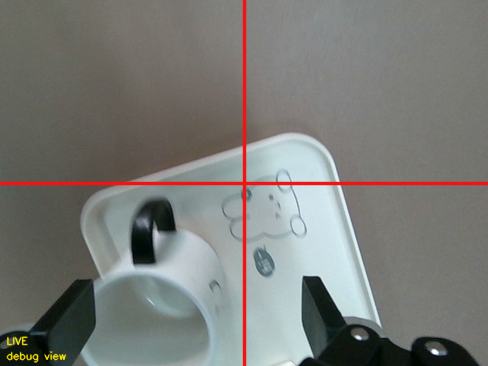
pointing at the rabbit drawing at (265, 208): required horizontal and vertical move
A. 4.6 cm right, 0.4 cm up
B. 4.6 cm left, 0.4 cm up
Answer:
A.
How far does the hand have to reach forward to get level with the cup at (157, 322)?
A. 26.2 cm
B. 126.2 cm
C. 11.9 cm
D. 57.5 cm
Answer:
C.
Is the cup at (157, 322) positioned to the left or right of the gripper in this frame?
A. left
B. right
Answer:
A.
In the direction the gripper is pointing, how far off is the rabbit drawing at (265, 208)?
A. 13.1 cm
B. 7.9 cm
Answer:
A.
